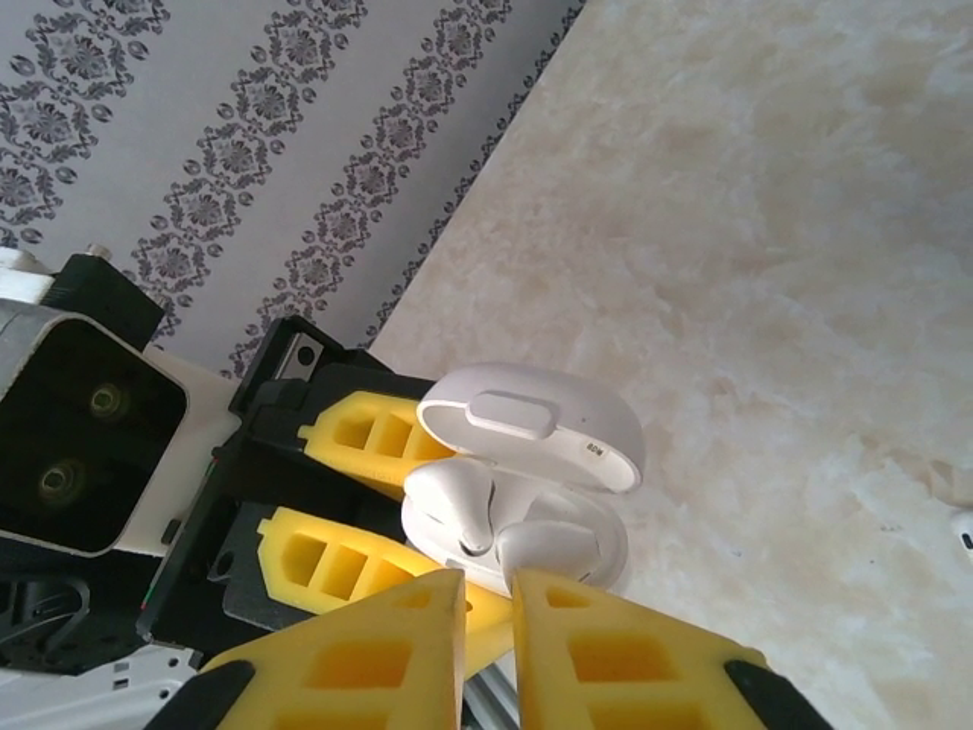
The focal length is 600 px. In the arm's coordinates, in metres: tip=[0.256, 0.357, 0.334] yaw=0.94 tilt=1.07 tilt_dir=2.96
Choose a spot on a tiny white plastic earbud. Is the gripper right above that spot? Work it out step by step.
Tiny white plastic earbud: at (552, 546)
Spot straight below the gripper: (851, 644)
Offset right in the image: about 0.004 m
Offset up in the image: about 0.009 m
Image right, in the arm's axes = (cos(yaw), sin(yaw)) = (cos(0.94), sin(0.94)) = (0.590, 0.808)
Image up, in the arm's axes = (-sin(yaw), cos(yaw)) = (-0.808, 0.590)
Move = offset right * image right + offset up * image up = 0.004 * (0.590, 0.808) + 0.009 * (-0.808, 0.590) = (-0.005, 0.009) m
New position = tip + move = (0.256, 0.357) + (-0.005, 0.009) = (0.251, 0.366) m
Length of the move = sqrt((-0.005)^2 + 0.009^2) = 0.010 m
Lined up (within 0.02 m)? 0.010 < 0.02, so yes
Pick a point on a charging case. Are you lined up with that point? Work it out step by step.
Charging case: at (558, 441)
Spot straight below the gripper: (851, 644)
Offset right in the image: about 0.010 m (measured parallel to the ground, though from here the point appears left of the landing spot)
Offset up in the image: about 0.025 m
Image right, in the arm's axes = (cos(yaw), sin(yaw)) = (cos(0.94), sin(0.94)) = (0.590, 0.808)
Image up, in the arm's axes = (-sin(yaw), cos(yaw)) = (-0.808, 0.590)
Move = offset right * image right + offset up * image up = 0.010 * (0.590, 0.808) + 0.025 * (-0.808, 0.590) = (-0.014, 0.023) m
New position = tip + move = (0.256, 0.357) + (-0.014, 0.023) = (0.242, 0.380) m
Length of the move = sqrt((-0.014)^2 + 0.023^2) = 0.027 m
Lined up (within 0.02 m)? 0.027 >= 0.02, so no
